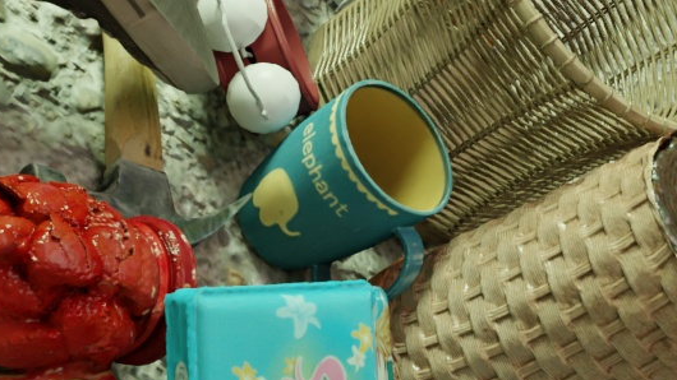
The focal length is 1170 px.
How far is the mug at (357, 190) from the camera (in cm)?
65.2
